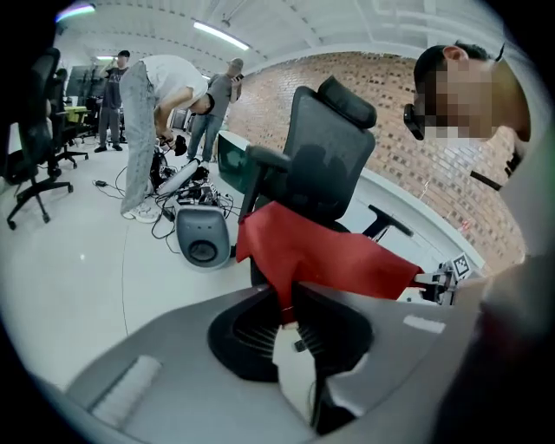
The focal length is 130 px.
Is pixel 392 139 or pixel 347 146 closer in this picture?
pixel 347 146

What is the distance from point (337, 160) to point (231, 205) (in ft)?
3.46

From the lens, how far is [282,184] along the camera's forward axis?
0.56 m

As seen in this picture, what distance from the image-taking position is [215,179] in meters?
1.74

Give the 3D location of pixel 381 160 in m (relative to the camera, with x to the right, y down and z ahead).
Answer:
(0.912, -0.531, 0.961)

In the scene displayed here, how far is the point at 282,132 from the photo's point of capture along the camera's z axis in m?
1.75

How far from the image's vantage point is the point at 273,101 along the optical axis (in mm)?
1828

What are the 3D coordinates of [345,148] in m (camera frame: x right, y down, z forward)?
(0.311, -0.344, 0.557)

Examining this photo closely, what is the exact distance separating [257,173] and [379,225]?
542 mm

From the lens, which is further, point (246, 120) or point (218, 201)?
point (246, 120)

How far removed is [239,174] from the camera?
64.67 inches

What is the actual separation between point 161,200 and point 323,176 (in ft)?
3.73

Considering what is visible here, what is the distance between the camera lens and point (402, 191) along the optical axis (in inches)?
21.38

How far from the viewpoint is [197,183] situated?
132.8 centimetres

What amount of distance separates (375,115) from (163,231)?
1392mm

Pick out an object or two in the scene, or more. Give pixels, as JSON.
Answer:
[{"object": "red cloth", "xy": [322, 256]}]

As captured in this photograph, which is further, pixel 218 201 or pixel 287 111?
pixel 287 111

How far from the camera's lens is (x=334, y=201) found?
0.63 metres
